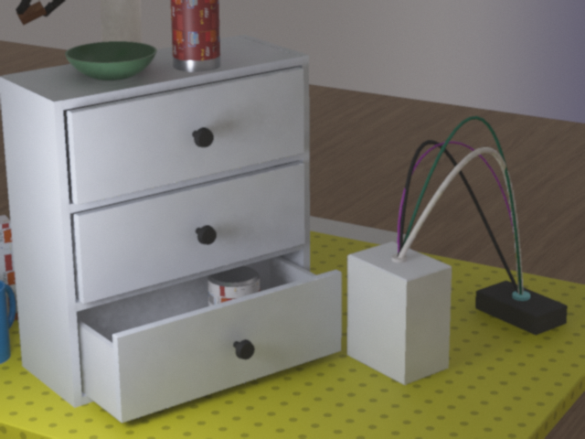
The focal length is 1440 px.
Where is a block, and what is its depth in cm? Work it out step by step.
Pixel: (32, 13)
Edges: (20, 19), (42, 7)
Size in the image = sqrt((42 - 20)**2 + (19 - 7)**2) = 25 px
True size ~ 4.9 cm
Depth = focal length * true size / size in the image = 1440 * 4.9 / 25 = 282.2 cm
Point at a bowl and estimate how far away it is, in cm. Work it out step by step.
Pixel: (111, 53)
Edges: (69, 60), (152, 60)
Size in the image = 152 - 69 = 83 px
True size ~ 10.8 cm
Depth = focal length * true size / size in the image = 1440 * 10.8 / 83 = 187.4 cm
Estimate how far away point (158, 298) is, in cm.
206.7
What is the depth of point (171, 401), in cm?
192.5
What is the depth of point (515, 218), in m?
2.171
